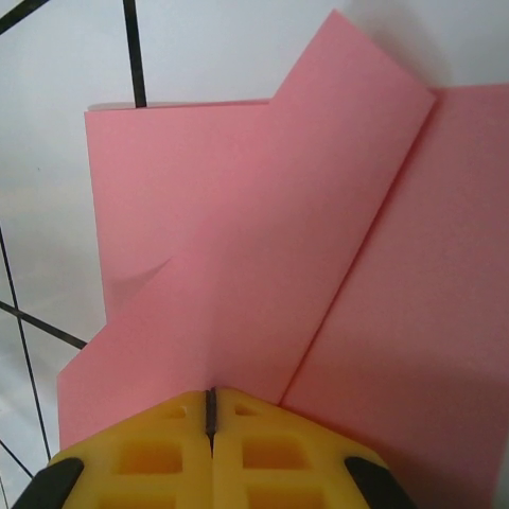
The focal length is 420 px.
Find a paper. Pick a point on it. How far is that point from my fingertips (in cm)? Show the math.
Where the fingertips would meet: pixel (212, 413), depth: about 9.3 cm
Paper: pixel (230, 313), depth: about 8.2 cm
Forward = object depth - fingertip depth = 8.2 - 9.3 = -1.1 cm
Right of the fingertips: about 0.3 cm
Down from the fingertips: about -2.4 cm
Distance = sqrt(forward^2 + right^2 + down^2) = sqrt((-1.1)^2 + 0.3^2 + (-2.4)^2) = 2.7 cm
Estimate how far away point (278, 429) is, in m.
0.071
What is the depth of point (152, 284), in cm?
9.5
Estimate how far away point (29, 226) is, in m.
0.145
